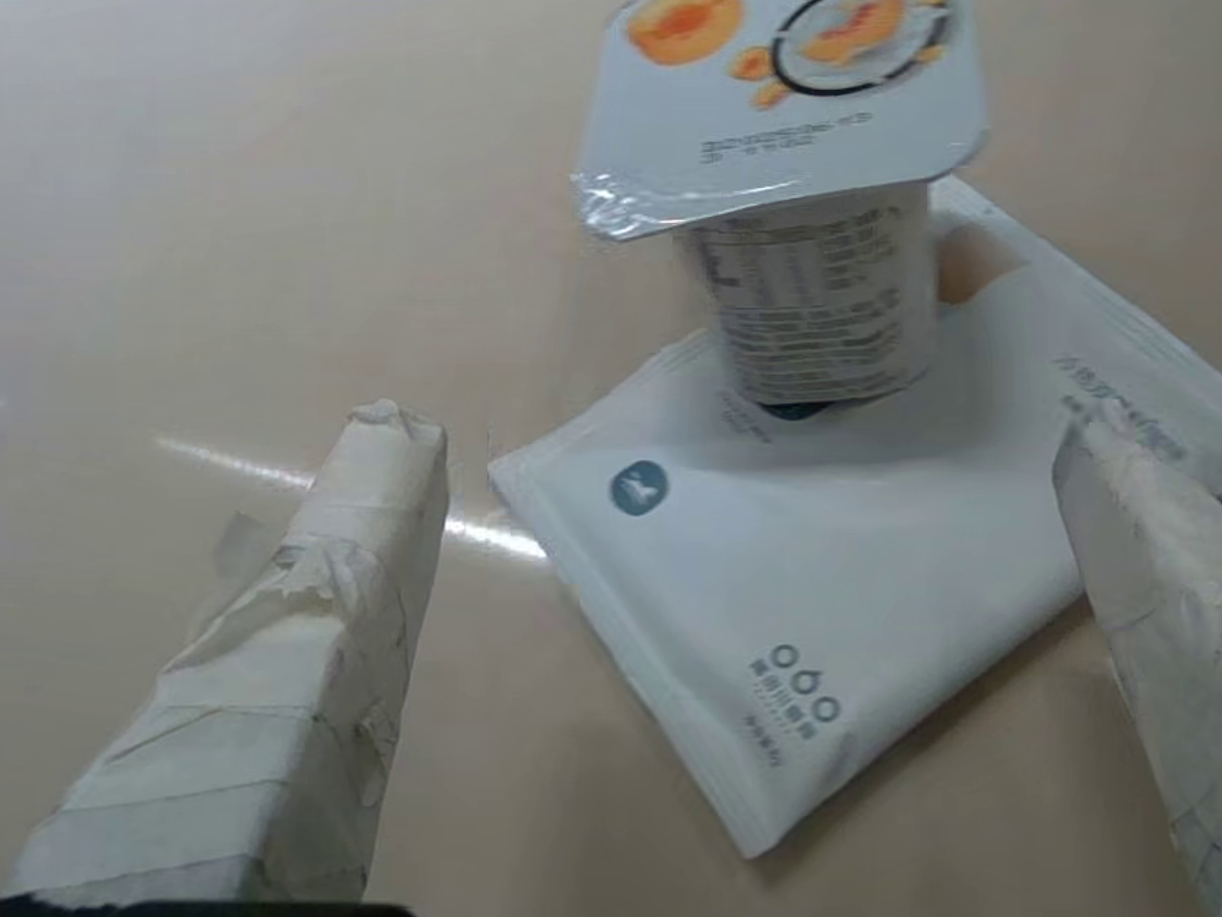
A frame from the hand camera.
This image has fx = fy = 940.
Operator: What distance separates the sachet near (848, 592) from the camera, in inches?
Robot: Approx. 7 inches
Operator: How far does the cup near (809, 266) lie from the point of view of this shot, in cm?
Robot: Approx. 16 centimetres
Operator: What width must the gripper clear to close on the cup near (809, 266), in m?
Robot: Approx. 0.04 metres
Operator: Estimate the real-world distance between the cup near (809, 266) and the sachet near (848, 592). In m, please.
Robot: Approx. 0.06 metres
